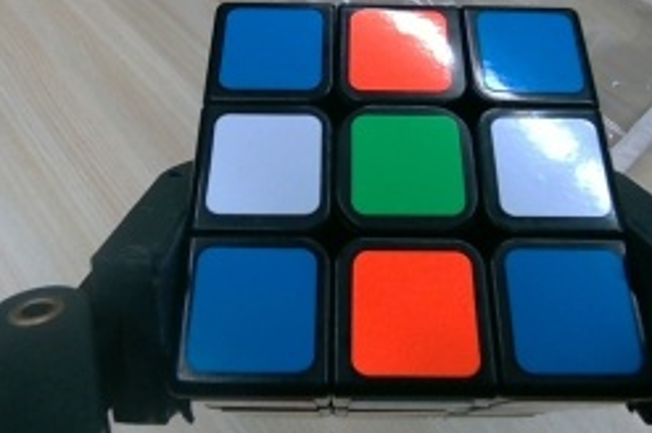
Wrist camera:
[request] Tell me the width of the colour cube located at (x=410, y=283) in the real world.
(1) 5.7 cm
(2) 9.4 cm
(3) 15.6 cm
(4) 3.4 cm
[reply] 1
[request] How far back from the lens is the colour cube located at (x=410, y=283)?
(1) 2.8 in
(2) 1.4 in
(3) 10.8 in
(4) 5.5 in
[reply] 1
